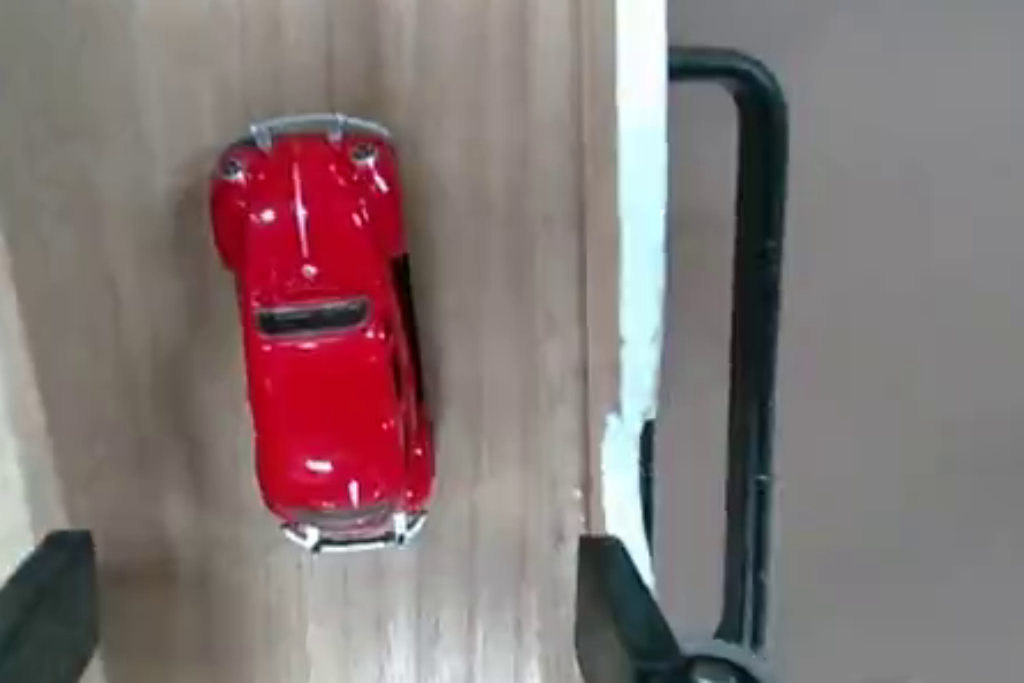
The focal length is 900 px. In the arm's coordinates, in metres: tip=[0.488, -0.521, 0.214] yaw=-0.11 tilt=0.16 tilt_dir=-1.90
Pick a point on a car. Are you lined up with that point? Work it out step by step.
Car: pixel (321, 364)
Spot straight below the gripper: (365, 415)
Offset right in the picture ≈ -0.009 m
Offset up in the picture ≈ 0.013 m
Picture right, in the arm's axes = (cos(yaw), sin(yaw)) = (cos(-0.11), sin(-0.11)) = (0.994, -0.110)
Picture up, in the arm's axes = (-sin(yaw), cos(yaw)) = (0.110, 0.994)
Move = offset right × picture right + offset up × picture up = -0.009 × (0.994, -0.110) + 0.013 × (0.110, 0.994) = (-0.008, 0.014) m
Goal = tip + move = (0.488, -0.521) + (-0.008, 0.014) = (0.480, -0.507) m
Length of the move = √((-0.008)² + 0.014²) = 0.016 m
Lined up (within 0.02 m)? 0.016 < 0.02, so yes
